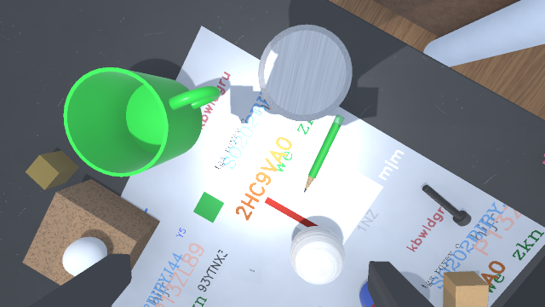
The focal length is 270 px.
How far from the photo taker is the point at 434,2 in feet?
2.23

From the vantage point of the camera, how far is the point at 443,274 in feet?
1.00

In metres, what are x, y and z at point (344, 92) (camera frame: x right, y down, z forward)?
(0.040, -0.034, 0.151)

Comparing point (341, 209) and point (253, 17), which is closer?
point (253, 17)

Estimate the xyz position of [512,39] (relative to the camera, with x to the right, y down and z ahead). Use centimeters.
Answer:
(45.4, -21.5, 51.1)

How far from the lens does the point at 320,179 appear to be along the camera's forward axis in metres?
0.30

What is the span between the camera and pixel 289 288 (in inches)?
12.67

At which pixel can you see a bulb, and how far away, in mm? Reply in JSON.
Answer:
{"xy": [83, 254], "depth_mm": 243}

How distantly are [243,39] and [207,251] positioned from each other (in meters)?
0.24

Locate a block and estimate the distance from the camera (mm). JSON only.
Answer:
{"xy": [52, 169], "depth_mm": 289}

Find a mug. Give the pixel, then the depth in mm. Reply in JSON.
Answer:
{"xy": [132, 119], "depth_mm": 295}

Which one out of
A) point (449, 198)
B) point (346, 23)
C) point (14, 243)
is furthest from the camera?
point (14, 243)

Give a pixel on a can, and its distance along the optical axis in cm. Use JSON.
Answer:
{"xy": [305, 72], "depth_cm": 14.9}

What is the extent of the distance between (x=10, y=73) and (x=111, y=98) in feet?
0.48

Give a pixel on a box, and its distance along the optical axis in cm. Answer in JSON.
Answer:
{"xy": [88, 219], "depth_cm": 27.0}

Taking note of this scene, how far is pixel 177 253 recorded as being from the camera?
32.5 centimetres

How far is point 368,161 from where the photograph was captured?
0.29 metres

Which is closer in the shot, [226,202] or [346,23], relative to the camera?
[346,23]

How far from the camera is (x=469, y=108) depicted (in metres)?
0.27

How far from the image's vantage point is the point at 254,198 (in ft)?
1.00

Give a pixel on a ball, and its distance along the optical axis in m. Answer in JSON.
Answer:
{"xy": [317, 255], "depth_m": 0.254}

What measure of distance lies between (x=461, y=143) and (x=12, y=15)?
1.628 ft
